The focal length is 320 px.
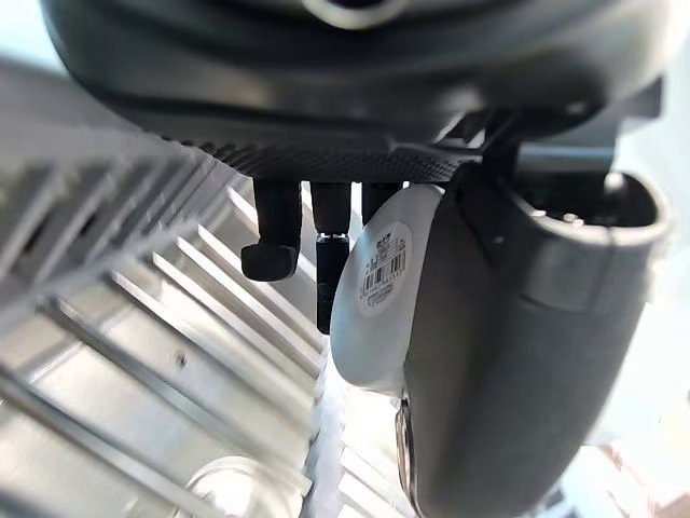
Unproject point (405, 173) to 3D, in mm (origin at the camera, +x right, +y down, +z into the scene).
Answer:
(11, -26, 82)

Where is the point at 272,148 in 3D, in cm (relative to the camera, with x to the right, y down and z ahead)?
(-1.9, -2.7, 6.9)

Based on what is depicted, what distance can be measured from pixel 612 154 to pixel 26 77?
4.71 inches

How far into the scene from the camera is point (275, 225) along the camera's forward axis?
5.33 inches

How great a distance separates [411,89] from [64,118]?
4.08 inches

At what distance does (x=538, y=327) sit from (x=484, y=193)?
21mm

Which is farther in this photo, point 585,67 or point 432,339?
point 432,339

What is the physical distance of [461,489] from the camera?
0.06m

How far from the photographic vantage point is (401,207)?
0.09 meters

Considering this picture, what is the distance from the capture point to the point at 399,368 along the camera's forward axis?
0.08 m

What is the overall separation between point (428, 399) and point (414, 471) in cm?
1.7

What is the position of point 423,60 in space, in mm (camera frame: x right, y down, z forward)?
(8, -27, 41)

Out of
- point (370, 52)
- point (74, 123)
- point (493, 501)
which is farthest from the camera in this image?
point (74, 123)

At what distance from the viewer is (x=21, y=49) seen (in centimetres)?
6.5

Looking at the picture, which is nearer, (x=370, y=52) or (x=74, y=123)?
(x=370, y=52)

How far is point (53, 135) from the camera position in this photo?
9.2 centimetres

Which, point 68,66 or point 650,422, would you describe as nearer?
point 68,66

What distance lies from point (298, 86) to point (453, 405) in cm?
5.6

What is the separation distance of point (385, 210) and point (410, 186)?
0.01m

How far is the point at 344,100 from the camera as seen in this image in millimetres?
47

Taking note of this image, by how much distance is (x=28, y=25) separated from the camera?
0.209 ft

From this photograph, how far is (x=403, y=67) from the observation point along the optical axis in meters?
0.04

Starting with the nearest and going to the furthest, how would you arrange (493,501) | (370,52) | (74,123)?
(370,52)
(493,501)
(74,123)
